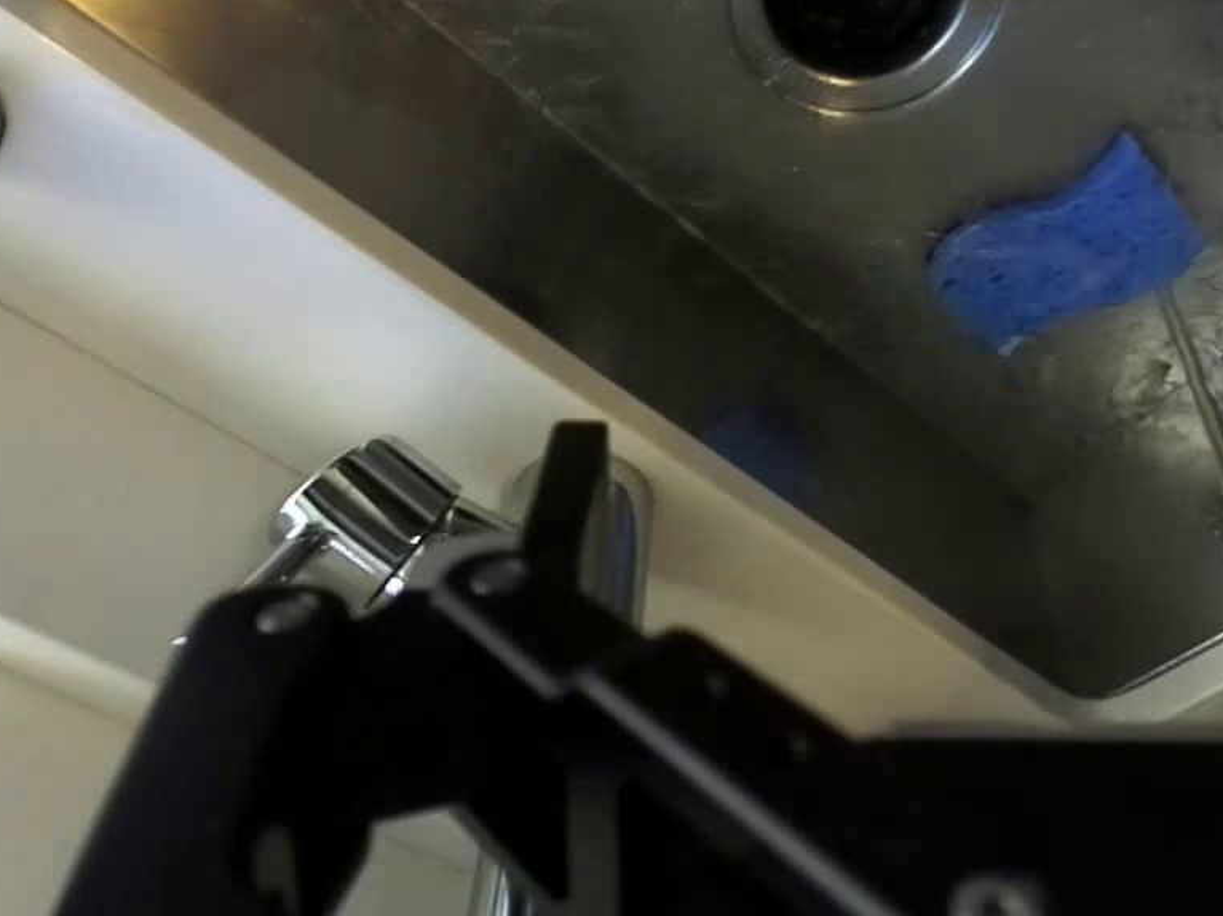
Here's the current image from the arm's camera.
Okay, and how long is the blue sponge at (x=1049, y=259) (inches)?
About 4.4 inches.
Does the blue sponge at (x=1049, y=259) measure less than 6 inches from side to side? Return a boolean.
True
